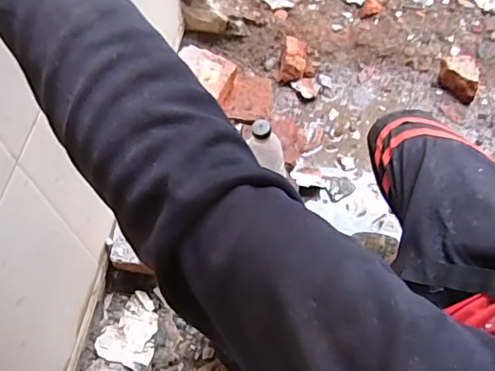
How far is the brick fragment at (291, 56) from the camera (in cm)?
103.7
